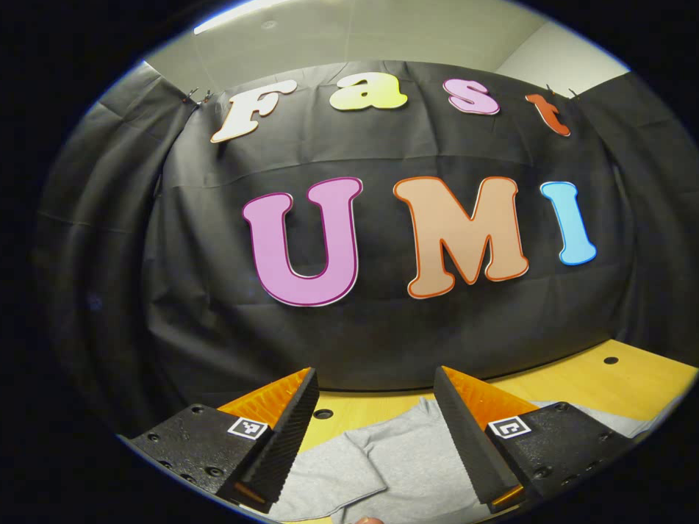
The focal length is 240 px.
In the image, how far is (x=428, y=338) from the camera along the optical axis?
0.519 metres

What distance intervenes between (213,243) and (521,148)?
96.5 centimetres

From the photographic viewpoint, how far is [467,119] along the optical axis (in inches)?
20.80

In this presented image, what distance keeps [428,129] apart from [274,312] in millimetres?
700

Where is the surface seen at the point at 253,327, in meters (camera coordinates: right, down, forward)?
(-0.258, 0.192, 0.564)

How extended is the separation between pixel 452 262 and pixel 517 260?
0.640 feet

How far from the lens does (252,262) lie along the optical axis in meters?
0.569

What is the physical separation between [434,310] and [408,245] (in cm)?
18.7

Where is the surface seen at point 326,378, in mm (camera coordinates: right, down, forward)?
(-70, 354, 560)

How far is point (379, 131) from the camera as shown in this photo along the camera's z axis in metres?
0.561

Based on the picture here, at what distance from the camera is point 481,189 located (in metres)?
0.509

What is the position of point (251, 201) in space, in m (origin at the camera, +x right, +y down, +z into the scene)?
(-0.263, -0.180, 0.570)

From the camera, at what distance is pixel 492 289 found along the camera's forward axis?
503 millimetres

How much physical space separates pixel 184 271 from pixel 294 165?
45.7cm

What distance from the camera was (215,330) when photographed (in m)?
0.568

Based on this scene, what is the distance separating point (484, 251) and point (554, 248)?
0.249m

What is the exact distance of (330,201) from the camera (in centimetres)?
52.3

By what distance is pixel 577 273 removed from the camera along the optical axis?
0.448m
